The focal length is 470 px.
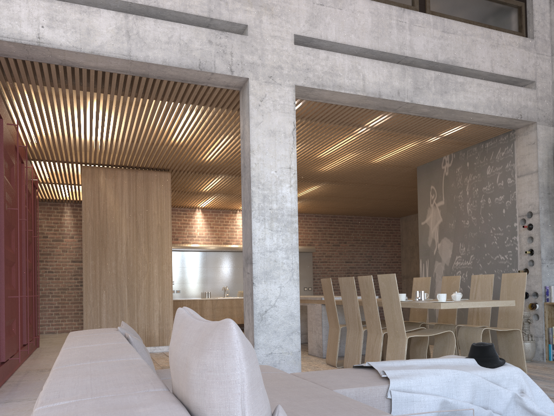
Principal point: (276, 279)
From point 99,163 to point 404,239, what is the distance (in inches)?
387

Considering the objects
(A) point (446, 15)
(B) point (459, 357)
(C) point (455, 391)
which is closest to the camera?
(C) point (455, 391)

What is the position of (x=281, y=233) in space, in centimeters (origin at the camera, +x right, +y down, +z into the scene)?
(4, -49, 503)

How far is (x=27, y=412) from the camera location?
3805 millimetres

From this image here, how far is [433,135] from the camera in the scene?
6.96 meters

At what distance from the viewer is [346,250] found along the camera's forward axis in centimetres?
1436

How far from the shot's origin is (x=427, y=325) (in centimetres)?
858

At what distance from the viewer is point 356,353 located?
5.86 meters

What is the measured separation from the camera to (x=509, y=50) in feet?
20.7

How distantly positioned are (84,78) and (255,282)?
2.74 m

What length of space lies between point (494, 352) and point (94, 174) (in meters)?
6.93

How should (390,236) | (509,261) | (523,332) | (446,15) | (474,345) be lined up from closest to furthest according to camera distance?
(474,345), (446,15), (523,332), (509,261), (390,236)

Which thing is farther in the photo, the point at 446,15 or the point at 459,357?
the point at 446,15

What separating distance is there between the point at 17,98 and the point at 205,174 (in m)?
4.03

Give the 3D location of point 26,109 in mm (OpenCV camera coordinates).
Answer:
(-2990, -2028, 5670)

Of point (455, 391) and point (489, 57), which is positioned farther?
point (489, 57)

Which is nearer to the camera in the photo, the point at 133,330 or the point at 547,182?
the point at 133,330

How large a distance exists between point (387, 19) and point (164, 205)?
470 centimetres

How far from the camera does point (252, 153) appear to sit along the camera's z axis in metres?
4.93

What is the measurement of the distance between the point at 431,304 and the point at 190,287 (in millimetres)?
8206

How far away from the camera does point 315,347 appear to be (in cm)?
737

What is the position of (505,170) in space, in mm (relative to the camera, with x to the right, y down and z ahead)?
(3346, -1589, 6945)

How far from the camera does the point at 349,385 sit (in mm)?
2939
